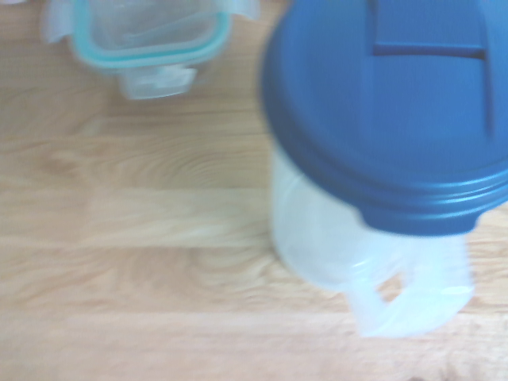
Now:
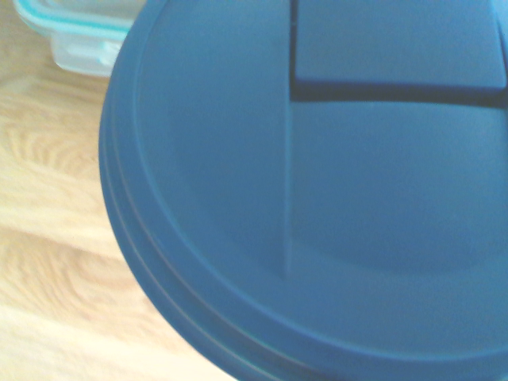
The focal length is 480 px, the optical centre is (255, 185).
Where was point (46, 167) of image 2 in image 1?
[140, 189]
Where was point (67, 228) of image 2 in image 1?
[176, 234]
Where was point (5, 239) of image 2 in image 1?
[127, 258]
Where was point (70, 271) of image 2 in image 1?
[191, 268]
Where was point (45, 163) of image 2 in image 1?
[139, 186]
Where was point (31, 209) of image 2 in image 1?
[140, 227]
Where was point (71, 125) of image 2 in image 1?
[148, 149]
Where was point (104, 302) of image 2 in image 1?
[229, 286]
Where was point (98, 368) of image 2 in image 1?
[244, 341]
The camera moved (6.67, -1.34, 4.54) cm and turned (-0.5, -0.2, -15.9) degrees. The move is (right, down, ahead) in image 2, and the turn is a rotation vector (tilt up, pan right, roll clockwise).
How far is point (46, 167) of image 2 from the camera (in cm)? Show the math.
In image 1: (140, 189)
Lens distortion: small
Without the rotation = (140, 189) rotated by (0.5, 0.2, 15.9) degrees = (146, 153)
Parallax in x = 146 - 46 = 100 px
Pixels from centre = 146 - 255 = -109 px
Depth = (focal length × move right - pixels from centre × move ahead) / parallax = (480 × 6.67 - (-109) × 4.54) / 100 = (3201.6 - (-494.86)) / 100 = 3696.46 / 100 = 37.0 cm
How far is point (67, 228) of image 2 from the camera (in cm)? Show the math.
In image 1: (176, 234)
Lens distortion: small
Without the rotation = (176, 234) rotated by (0.5, 0.2, 15.9) degrees = (168, 207)
Parallax in x = 168 - 67 = 101 px
Pixels from centre = 168 - 255 = -87 px
Depth = (focal length × move right - pixels from centre × move ahead) / parallax = (480 × 6.67 - (-87) × 4.54) / 101 = (3201.6 - (-394.98)) / 101 = 3596.58 / 101 = 35.6 cm
